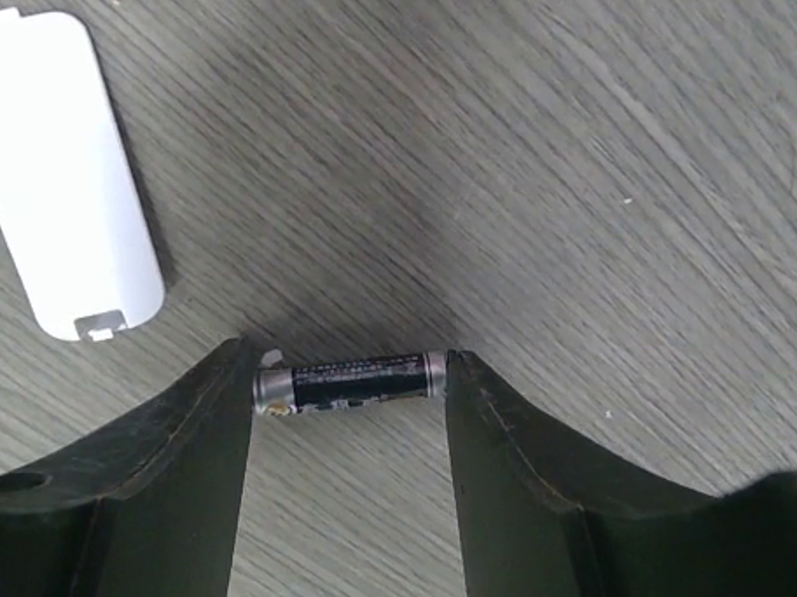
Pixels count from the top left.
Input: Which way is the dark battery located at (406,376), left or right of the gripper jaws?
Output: Right.
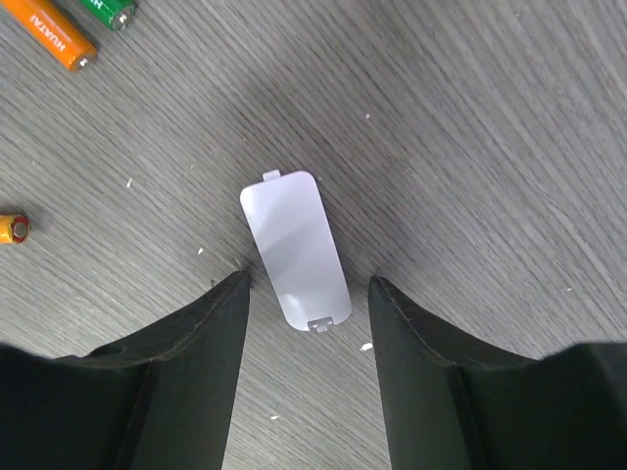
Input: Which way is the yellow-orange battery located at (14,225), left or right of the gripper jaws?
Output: Left.
